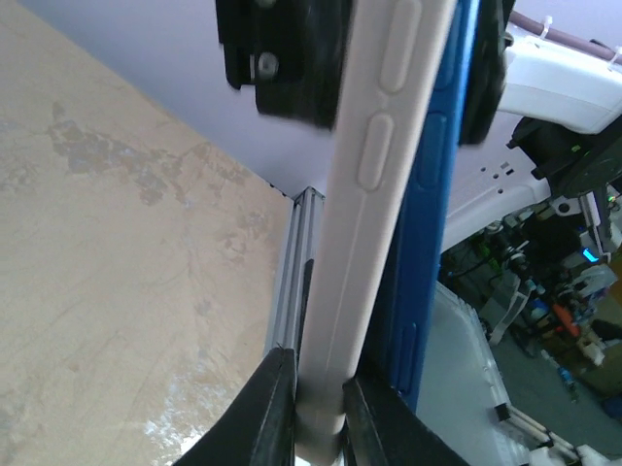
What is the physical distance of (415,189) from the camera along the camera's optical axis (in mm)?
74

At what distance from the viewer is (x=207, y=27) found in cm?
61.4

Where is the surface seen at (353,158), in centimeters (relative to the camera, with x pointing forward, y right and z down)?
(5.9, 0.6, -1.2)

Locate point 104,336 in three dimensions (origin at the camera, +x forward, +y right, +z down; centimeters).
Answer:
(33.6, -18.6, 9.1)

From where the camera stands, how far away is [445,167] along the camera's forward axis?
0.071 metres

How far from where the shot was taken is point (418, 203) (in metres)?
0.075

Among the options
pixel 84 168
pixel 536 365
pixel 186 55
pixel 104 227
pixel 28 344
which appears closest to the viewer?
pixel 28 344

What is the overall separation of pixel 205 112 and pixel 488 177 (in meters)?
0.505

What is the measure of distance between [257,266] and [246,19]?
1.391ft

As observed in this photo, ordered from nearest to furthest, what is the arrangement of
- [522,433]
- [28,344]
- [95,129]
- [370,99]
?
[370,99] < [28,344] < [95,129] < [522,433]

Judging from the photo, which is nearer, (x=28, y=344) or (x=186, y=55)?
(x=28, y=344)

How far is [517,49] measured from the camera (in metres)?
0.268

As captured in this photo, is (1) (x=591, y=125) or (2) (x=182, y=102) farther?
(2) (x=182, y=102)

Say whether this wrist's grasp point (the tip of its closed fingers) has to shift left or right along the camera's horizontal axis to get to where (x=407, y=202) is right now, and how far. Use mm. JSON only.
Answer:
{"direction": "right", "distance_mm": 18}

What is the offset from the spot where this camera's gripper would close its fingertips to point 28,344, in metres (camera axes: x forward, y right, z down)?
(0.199, -0.223, 0.052)

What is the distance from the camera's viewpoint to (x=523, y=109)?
30.4 cm

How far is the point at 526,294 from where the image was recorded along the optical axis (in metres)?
1.744

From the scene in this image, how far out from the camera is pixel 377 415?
0.200 feet

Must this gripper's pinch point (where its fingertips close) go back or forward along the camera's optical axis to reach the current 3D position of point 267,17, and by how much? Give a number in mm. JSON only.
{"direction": "forward", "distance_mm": 23}

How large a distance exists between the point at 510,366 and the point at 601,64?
3312 millimetres

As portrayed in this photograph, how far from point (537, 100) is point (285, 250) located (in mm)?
406

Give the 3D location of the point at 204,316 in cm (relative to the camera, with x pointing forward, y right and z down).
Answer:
(42.5, -12.1, 9.2)

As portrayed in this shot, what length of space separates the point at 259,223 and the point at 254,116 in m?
0.223

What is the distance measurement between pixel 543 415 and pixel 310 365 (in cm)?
359.2

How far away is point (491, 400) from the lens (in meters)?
0.774

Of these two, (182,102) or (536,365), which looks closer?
(182,102)

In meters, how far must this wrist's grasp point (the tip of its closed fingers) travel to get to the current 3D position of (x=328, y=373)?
0.023
